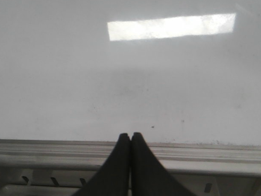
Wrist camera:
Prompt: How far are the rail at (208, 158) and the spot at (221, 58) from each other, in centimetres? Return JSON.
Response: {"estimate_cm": 8.3}

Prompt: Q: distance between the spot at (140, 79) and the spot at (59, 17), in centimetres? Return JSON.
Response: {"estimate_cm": 9.4}

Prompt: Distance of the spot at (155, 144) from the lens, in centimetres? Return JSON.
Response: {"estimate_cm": 17.7}

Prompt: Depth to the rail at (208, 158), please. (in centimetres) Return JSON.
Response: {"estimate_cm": 17.0}

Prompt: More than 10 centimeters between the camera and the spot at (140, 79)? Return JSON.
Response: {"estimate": true}

